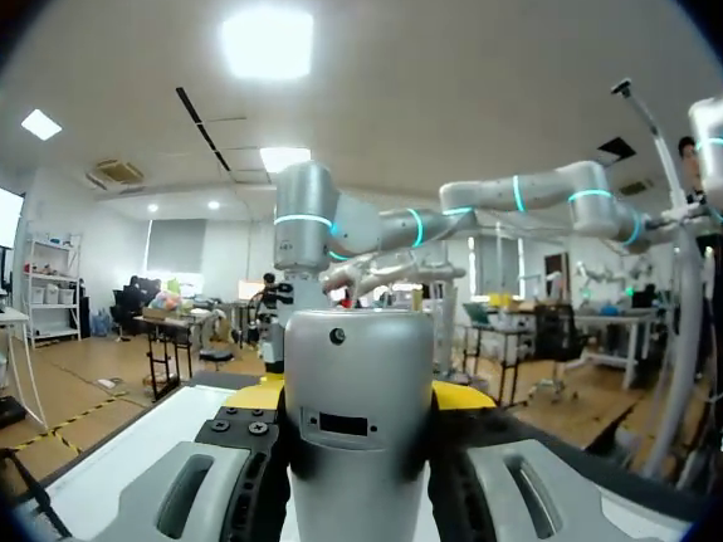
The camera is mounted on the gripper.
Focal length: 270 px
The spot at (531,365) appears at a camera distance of 3040 millimeters.
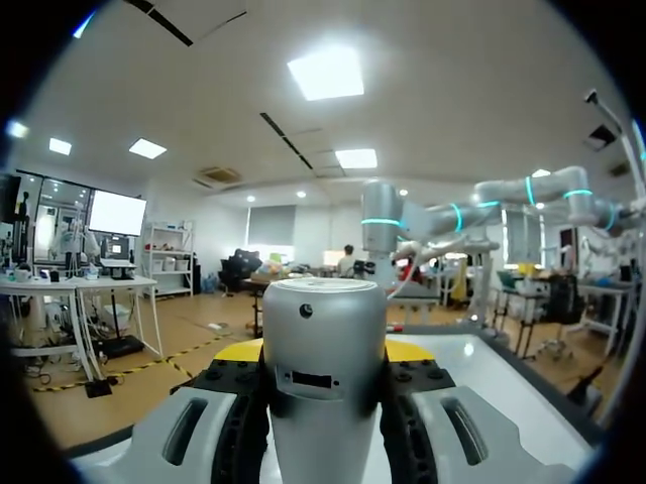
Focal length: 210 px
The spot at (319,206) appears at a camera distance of 5319 millimeters.
